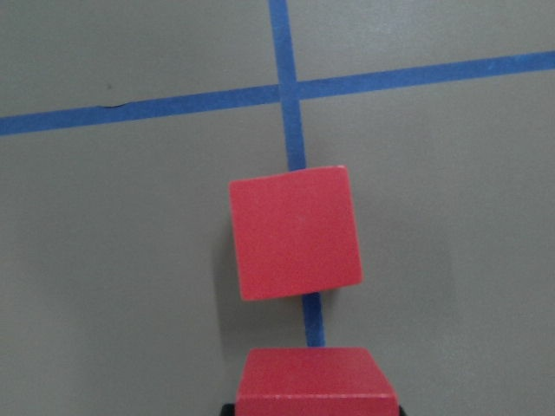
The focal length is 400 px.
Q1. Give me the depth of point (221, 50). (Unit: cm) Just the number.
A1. 22.0

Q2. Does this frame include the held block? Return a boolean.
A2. True

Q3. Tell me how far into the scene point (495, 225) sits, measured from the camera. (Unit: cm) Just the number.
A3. 21.3

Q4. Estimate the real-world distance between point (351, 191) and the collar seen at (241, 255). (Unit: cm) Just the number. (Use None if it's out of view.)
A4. None

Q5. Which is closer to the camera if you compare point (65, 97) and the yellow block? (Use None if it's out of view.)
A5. None

